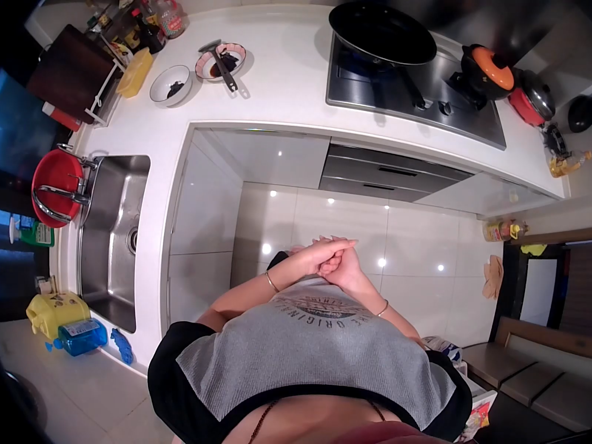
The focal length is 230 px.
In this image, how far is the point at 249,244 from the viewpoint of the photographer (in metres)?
1.374

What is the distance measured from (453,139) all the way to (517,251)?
1.908m

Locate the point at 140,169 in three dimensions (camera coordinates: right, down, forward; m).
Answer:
(-0.676, -0.214, 0.799)

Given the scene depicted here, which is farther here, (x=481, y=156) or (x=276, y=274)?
(x=481, y=156)

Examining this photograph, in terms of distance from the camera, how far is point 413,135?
0.580 meters

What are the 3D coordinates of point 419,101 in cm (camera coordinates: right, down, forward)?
(25.4, -25.2, 37.5)

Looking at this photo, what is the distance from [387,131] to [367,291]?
1.489 feet

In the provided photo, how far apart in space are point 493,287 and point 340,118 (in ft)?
6.394

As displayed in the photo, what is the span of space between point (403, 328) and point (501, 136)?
831 mm

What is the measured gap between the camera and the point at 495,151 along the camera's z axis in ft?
1.836

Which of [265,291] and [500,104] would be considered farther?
[500,104]

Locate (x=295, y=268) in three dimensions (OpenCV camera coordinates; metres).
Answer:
(-0.002, 0.088, 0.432)

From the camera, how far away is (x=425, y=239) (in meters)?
1.383

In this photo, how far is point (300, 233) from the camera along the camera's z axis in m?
1.415

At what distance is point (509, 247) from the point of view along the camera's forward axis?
1.383 m

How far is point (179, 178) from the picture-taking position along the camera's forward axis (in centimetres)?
61.9

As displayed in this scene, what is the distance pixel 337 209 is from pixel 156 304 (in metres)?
1.154

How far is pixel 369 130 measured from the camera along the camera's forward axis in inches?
23.23

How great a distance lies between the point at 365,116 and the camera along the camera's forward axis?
1.928 feet

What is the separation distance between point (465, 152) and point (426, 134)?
16.8 cm
